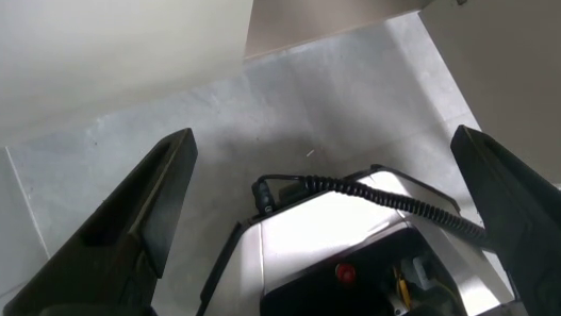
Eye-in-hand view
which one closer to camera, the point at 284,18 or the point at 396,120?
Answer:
the point at 284,18
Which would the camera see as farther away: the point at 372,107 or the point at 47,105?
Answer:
the point at 372,107
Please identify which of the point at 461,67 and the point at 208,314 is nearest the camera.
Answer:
the point at 208,314
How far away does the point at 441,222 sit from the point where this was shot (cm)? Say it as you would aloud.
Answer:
fifty-two centimetres
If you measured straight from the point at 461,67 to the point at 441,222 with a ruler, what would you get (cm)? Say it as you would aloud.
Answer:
thirty-two centimetres
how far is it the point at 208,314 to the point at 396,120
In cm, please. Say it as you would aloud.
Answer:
fifty-six centimetres
